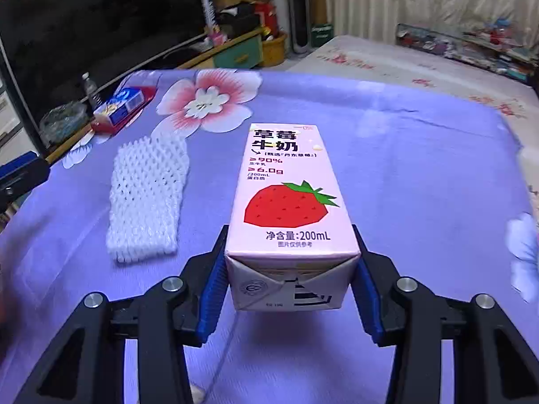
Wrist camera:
**is the pink strawberry milk carton thinner than 4 inches across
Format: JSON**
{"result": true}

**Could you check which is nearer to the camera, the sleeve or the pink strawberry milk carton? Format: JSON**
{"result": "pink strawberry milk carton"}

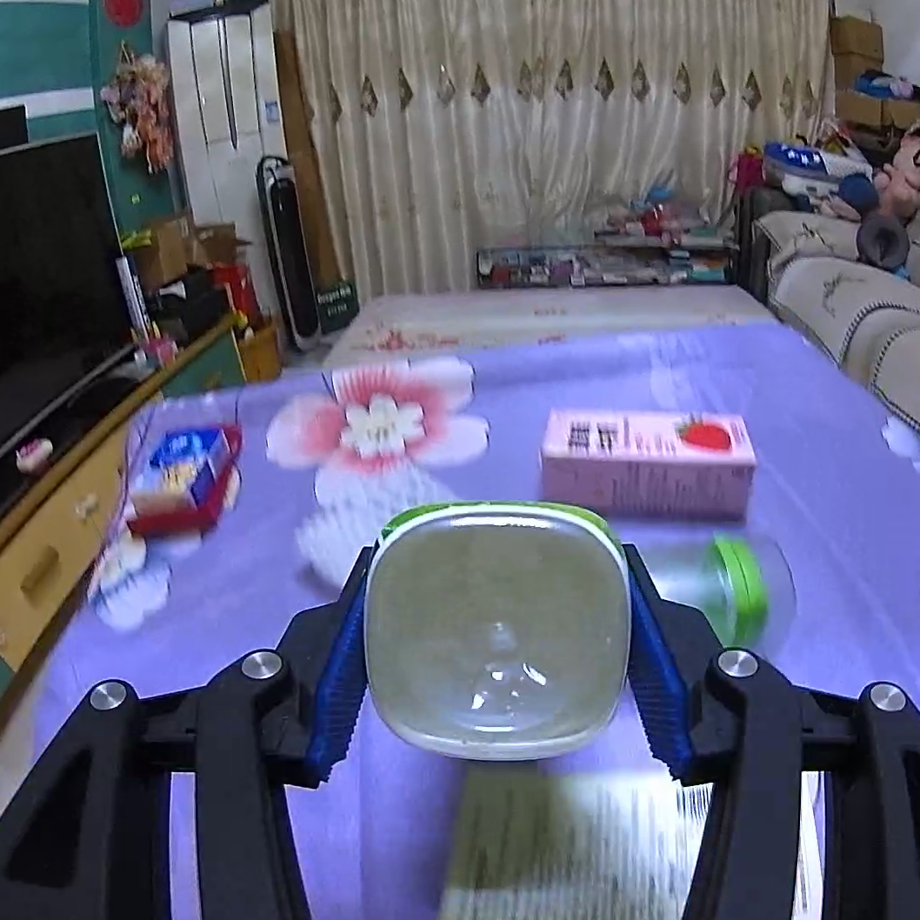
**Could you check which is nearer to the camera, the pink carton or the green-labelled drink bottle? Format: JSON**
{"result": "green-labelled drink bottle"}

